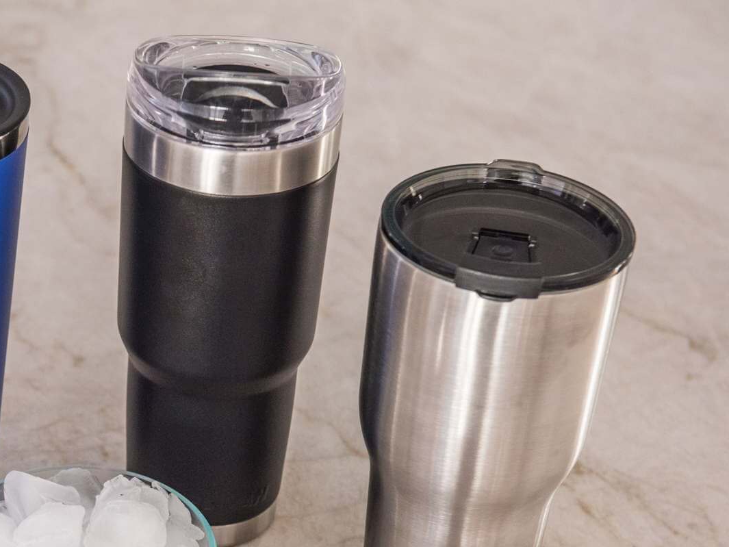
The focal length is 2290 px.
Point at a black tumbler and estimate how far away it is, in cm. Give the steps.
Position in the image: (222, 261)
Edge pixels: (218, 541), (234, 40)
Apparent span = √((234 - 218)² + (541 - 40)²) = 501 px
Actual span ≈ 20.9 cm
Depth = focal length × actual span / apparent span = 2290 × 20.9 / 501 = 95.5 cm
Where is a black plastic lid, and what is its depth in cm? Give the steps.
Position in the image: (506, 229)
Edge pixels: (380, 212), (632, 245)
Apparent span = √((632 - 380)² + (245 - 212)²) = 254 px
Actual span ≈ 10.1 cm
Depth = focal length × actual span / apparent span = 2290 × 10.1 / 254 = 91.1 cm
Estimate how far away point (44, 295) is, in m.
1.218
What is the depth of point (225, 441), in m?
1.001
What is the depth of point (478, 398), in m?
0.900
